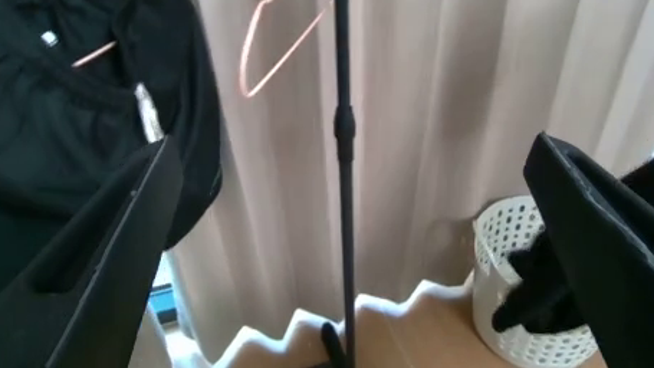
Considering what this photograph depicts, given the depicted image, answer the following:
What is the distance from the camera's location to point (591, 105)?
3.829 ft

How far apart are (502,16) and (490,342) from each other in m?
0.847

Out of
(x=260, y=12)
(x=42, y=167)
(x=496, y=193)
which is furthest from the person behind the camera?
(x=496, y=193)

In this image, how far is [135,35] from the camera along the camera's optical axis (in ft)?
1.971

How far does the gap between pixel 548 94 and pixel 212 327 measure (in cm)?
100.0

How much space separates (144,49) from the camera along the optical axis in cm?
61.7

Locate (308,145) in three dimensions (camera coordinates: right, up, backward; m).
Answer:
(-0.038, 0.079, -0.971)

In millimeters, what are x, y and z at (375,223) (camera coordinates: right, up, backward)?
(127, -102, -1232)

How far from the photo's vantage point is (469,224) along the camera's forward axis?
1277 mm

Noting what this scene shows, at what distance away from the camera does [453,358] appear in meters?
1.288

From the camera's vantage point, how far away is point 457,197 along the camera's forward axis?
1.228 meters

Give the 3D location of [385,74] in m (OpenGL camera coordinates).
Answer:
(0.121, 0.226, -0.960)

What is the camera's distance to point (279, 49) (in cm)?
85.5

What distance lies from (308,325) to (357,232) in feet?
1.115

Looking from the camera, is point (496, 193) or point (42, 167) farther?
point (496, 193)

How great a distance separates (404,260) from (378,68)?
0.562 metres

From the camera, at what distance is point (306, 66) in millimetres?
855

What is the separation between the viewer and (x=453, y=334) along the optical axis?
1.348 m

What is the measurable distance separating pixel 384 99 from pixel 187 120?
447 millimetres

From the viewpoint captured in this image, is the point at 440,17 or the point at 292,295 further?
the point at 292,295

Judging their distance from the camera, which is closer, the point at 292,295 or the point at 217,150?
the point at 217,150

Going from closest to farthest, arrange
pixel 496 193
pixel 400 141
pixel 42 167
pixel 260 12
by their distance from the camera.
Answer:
1. pixel 42 167
2. pixel 260 12
3. pixel 400 141
4. pixel 496 193

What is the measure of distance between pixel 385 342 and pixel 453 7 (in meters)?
0.907
